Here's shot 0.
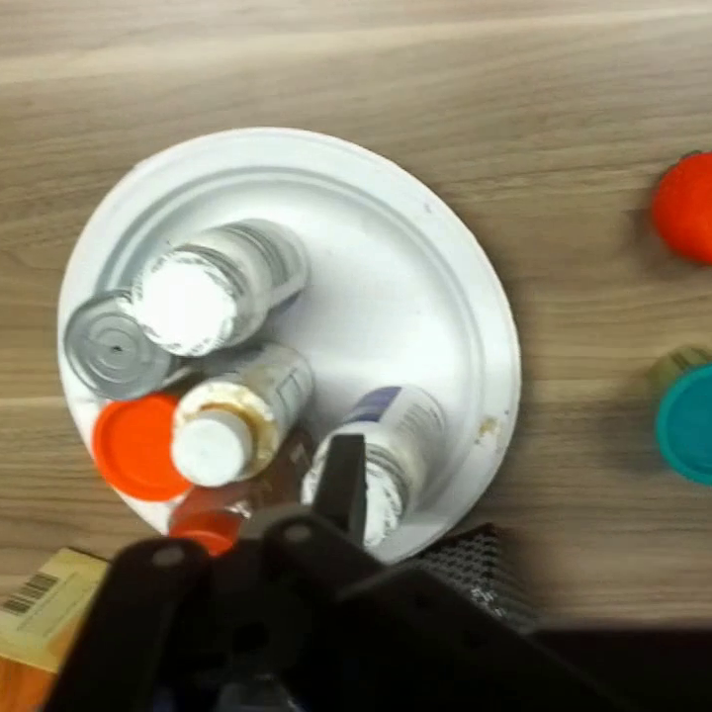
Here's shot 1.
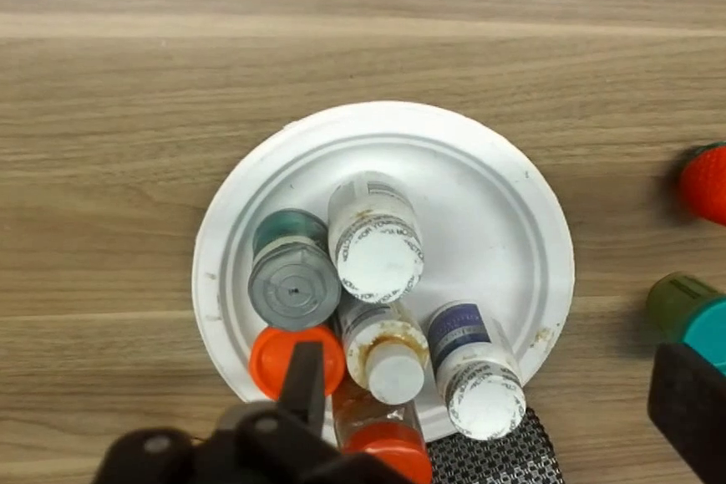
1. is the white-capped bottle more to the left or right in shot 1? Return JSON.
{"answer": "right"}
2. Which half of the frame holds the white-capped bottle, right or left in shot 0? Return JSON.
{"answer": "left"}
